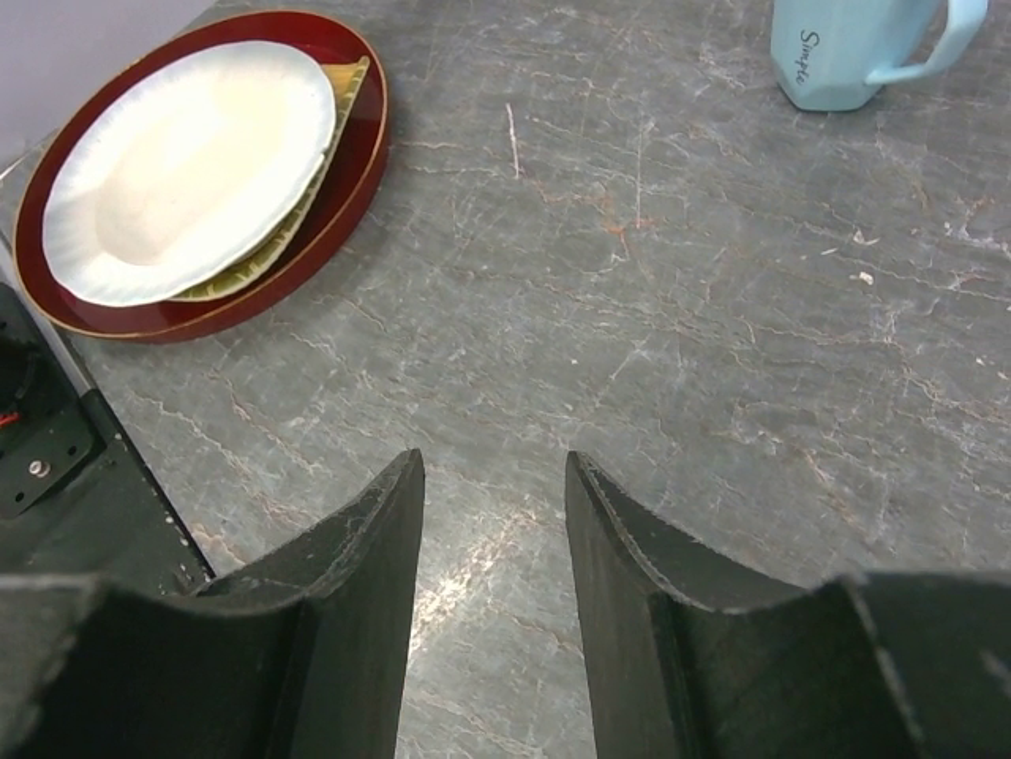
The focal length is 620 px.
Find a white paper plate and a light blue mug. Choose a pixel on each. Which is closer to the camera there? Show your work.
White paper plate: at (184, 174), depth ≈ 42.2 cm
Light blue mug: at (838, 48), depth ≈ 31.2 cm
Depths: 31.2 < 42.2
Answer: light blue mug
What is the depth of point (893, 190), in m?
0.33
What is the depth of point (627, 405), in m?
0.32
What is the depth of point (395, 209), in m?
0.41
